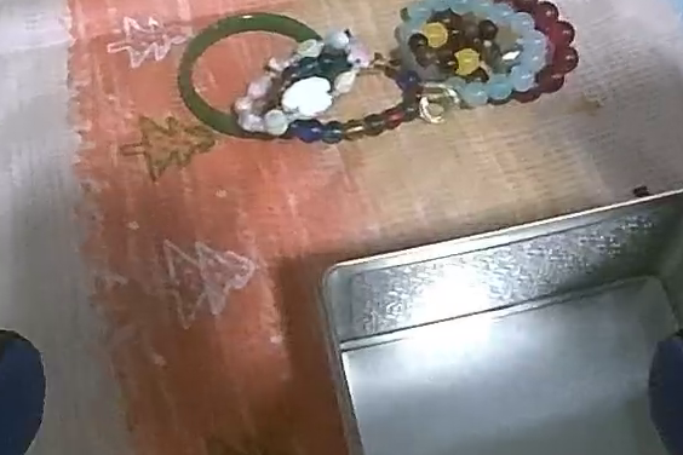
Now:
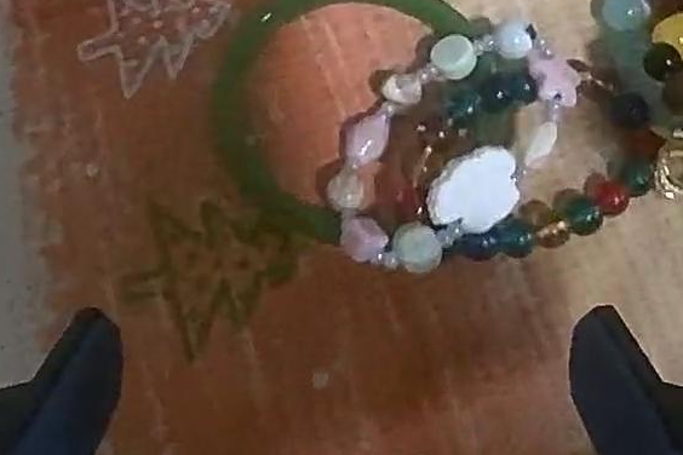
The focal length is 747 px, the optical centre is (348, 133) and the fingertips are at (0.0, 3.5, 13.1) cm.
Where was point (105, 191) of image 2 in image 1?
[117, 108]
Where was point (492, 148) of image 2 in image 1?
[316, 77]
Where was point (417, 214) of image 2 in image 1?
[275, 105]
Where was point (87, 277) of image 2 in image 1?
[103, 144]
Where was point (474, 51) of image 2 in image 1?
[318, 45]
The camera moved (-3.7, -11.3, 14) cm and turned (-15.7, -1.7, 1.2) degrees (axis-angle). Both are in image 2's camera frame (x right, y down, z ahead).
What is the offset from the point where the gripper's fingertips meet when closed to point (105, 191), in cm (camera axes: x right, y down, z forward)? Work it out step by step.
Match in image 1: (117, 108)
Lens distortion: small
With the camera's turn undone = (117, 108) rotated by (15.7, 1.7, -1.2) degrees = (128, -98)
Disparity in y = -98 - 191 = -289 px
Pixels from centre = -98 - 133 = -231 px
Depth = (focal length * move down - pixels from centre * move ahead) / disparity = (747 * (-11.3) - (-231) * 14) / (-289) = (-8441.1 - (-3234)) / (-289) = -5207.1 / (-289) = 18.0 cm
Right of the camera ≈ -6.1 cm
Down from the camera ≈ 1.5 cm
Offset = (right, down, depth) - fingertips = (-6.1, 1.5, 18.0) - (0.0, 3.5, 13.1) = (-6.1, -2.0, 4.9) cm
Would the fingertips close on that exact spot? no
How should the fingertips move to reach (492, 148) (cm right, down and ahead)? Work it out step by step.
Match in image 1: (316, 77)
Lens distortion: small
With the camera's turn undone = (316, 77) rotated by (15.7, 1.7, -1.2) degrees = (334, -138)
Disparity in y = -138 - 148 = -286 px
Pixels from centre = -138 - 133 = -271 px
Depth = (focal length * move down - pixels from centre * move ahead) / disparity = (747 * (-11.3) - (-271) * 14) / (-286) = (-8441.1 - (-3794)) / (-286) = -4647.1 / (-286) = 16.2 cm
Right of the camera = (x - centre x) * depth / focal length = (492 - 348) * 16.2 / 747 = 3.1 cm
Down from the camera = (y - centre y) * depth / focal length = (148 - 133) * 16.2 / 747 = 0.3 cm
Offset = (right, down, depth) - fingertips = (3.1, 0.3, 16.2) - (0.0, 3.5, 13.1) = (3.1, -3.2, 3.1) cm
Would the fingertips close on that exact spot? no
